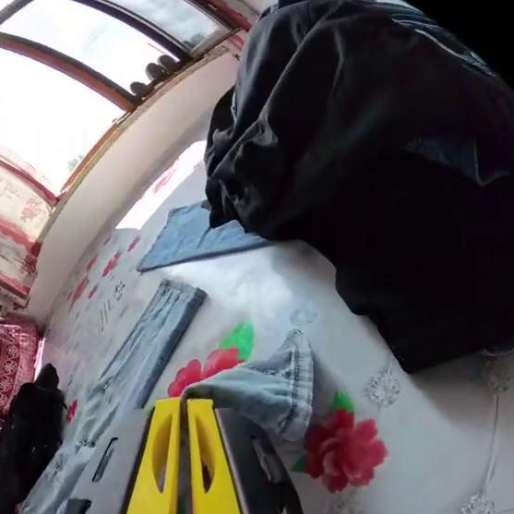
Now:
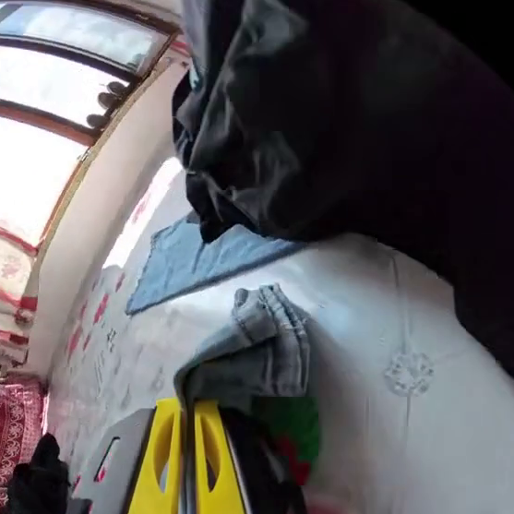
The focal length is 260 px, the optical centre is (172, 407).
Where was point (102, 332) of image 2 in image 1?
[111, 284]
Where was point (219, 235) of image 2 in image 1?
[222, 224]
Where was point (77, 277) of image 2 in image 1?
[89, 232]
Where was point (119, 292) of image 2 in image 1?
[132, 252]
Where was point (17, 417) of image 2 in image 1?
[13, 355]
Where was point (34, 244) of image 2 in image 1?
[56, 193]
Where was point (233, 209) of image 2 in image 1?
[233, 209]
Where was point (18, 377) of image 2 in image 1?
[17, 319]
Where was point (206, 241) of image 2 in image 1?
[212, 226]
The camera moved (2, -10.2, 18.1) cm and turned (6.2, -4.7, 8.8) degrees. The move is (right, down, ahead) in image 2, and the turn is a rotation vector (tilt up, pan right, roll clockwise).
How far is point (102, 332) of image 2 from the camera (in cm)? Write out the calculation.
Match in image 1: (111, 284)
Lens distortion: too large to triangulate
Depth ≈ 101.4 cm
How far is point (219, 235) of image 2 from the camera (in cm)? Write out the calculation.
Match in image 1: (222, 224)
Lens distortion: too large to triangulate
Depth ≈ 44.1 cm
